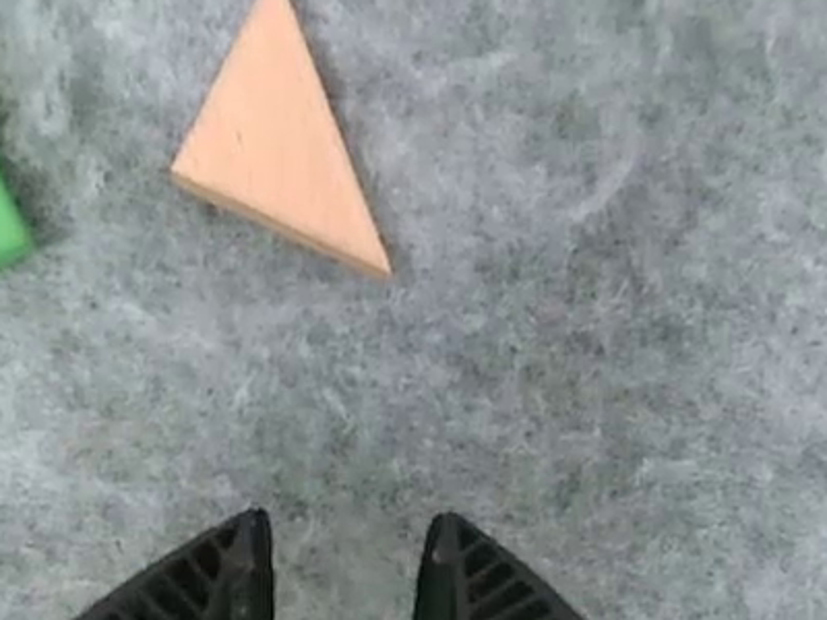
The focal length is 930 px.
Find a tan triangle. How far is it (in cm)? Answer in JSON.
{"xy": [263, 156], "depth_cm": 13.4}
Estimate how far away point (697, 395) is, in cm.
15.6
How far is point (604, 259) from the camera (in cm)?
15.3
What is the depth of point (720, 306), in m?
0.157
